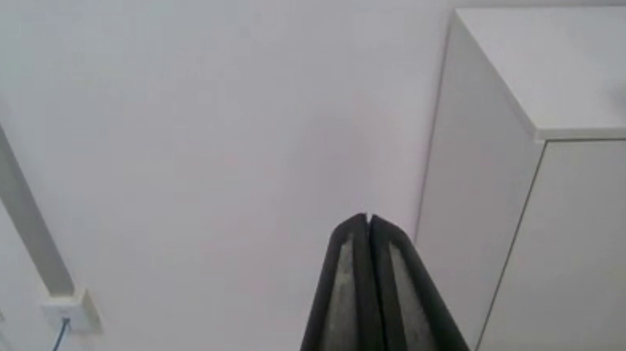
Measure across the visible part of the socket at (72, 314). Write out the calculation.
Physical span ≈ 8.0 cm
Opposite edges: (49, 321), (95, 309)
Apparent span = √((95 − 49)² + (321 − 309)²) = 48 px
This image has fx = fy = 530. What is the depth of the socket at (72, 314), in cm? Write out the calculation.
Distance from the camera = focal length × physical span ÷ apparent span = 530 × 8.0 ÷ 48 = 88.3 cm
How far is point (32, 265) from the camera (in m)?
0.81
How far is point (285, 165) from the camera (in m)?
0.71
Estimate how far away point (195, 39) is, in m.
0.59
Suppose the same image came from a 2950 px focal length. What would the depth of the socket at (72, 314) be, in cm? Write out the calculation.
Distance from the camera = focal length × physical span ÷ apparent span = 2950 × 8.0 ÷ 48 = 491.7 cm
